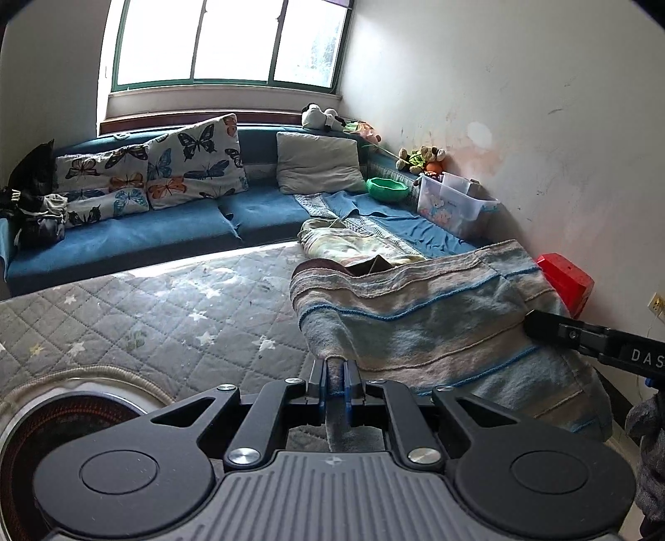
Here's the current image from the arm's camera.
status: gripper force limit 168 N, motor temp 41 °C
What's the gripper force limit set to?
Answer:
The gripper force limit is 168 N.
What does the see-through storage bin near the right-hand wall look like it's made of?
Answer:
Clear plastic
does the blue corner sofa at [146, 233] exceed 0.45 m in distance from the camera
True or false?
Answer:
True.
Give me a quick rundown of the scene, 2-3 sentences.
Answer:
A black two-jaw gripper is holding up a striped blue and beige cloth over a surface with a grey quilted cover. Behind it is a blue sofa with cushions, under a bright window in a white-walled room.
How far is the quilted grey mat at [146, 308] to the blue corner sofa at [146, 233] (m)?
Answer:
0.976
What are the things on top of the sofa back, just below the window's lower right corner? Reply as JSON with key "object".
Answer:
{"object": "stuffed toys"}
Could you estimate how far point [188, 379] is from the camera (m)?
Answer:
0.275
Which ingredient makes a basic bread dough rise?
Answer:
Yeast
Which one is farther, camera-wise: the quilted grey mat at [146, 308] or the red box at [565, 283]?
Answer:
red box
